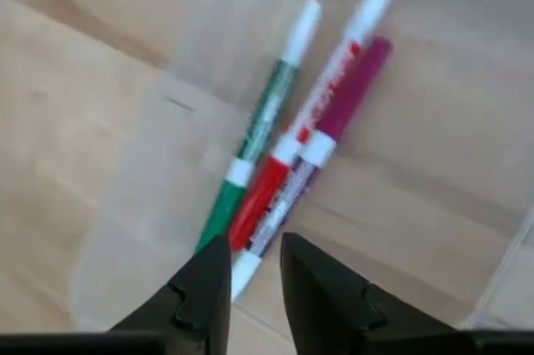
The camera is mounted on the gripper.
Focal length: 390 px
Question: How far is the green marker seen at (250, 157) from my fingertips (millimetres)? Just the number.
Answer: 74

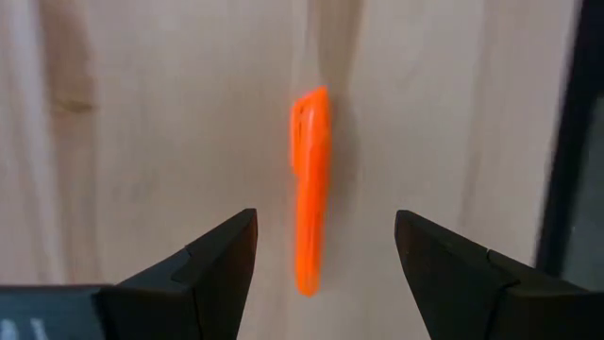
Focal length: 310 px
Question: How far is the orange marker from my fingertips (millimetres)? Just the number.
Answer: 21

